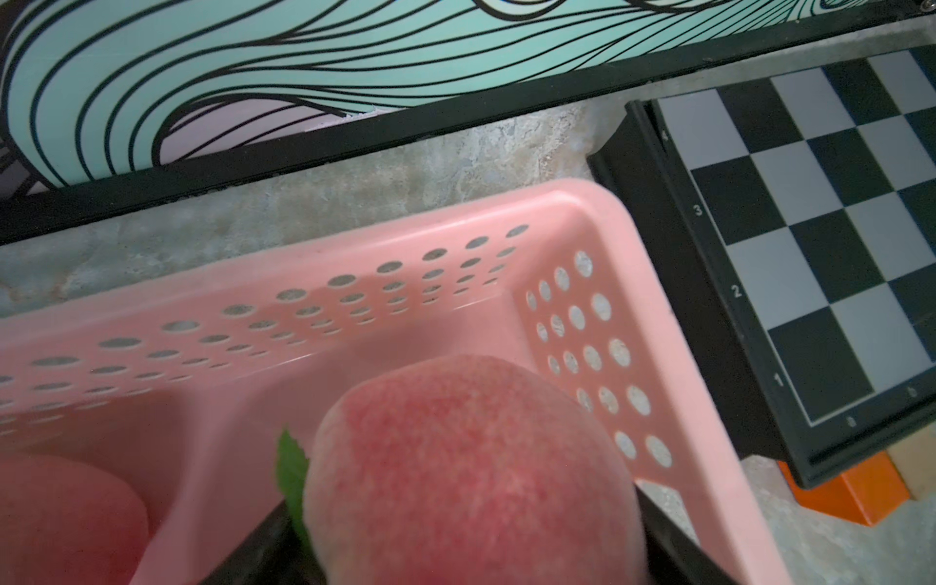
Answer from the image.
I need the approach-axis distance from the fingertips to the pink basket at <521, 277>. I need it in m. 0.086 m
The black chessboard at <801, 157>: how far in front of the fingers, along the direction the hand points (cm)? 12.6 cm
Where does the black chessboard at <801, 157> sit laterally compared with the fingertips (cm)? 18.1 cm to the right
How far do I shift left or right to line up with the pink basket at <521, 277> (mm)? 29 mm to the right
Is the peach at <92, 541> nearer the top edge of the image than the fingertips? no
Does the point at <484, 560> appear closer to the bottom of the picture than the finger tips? yes
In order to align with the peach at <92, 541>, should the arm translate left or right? left
